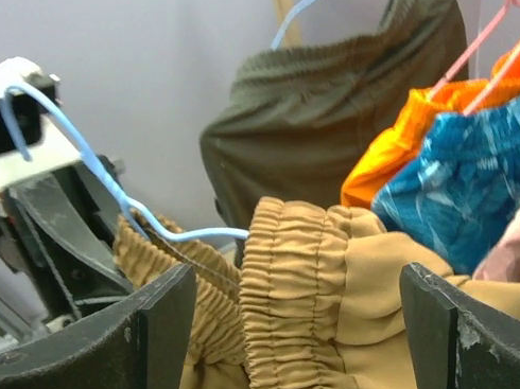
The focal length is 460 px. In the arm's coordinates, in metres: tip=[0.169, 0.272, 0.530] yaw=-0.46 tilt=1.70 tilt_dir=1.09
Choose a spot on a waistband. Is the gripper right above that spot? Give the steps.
Waistband: at (282, 68)
Where the gripper would land: (323, 347)
Gap right in the picture ≈ -0.042 m
Gap up in the picture ≈ 0.379 m
Picture right, in the arm's axes = (cos(yaw), sin(yaw)) = (cos(-0.46), sin(-0.46)) = (0.896, -0.444)
Picture up, in the arm's axes = (-sin(yaw), cos(yaw)) = (0.444, 0.896)
Move = gap right * picture right + gap up * picture up = -0.042 * (0.896, -0.444) + 0.379 * (0.444, 0.896) = (0.131, 0.358) m
Goal = tip + move = (0.169, 0.272) + (0.131, 0.358) = (0.300, 0.630) m
Distance to move = sqrt(0.131^2 + 0.358^2) = 0.381 m
Lined up (within 0.02 m)? 0.381 >= 0.02, so no
